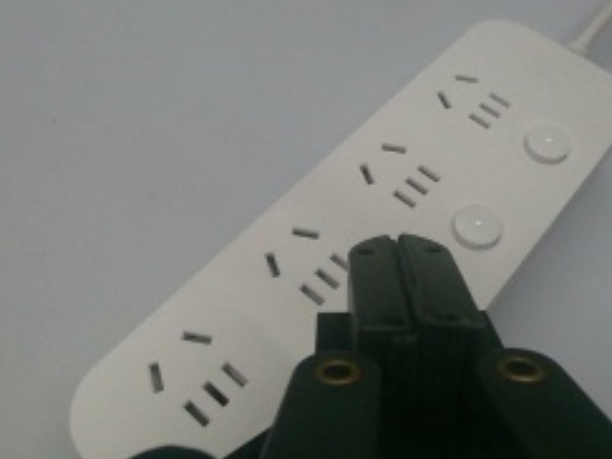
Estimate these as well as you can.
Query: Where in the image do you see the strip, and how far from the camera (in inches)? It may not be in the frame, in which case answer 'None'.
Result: (x=333, y=195), 6.5 in
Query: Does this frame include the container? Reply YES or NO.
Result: NO.
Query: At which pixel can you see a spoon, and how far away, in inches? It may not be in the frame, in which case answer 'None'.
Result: None
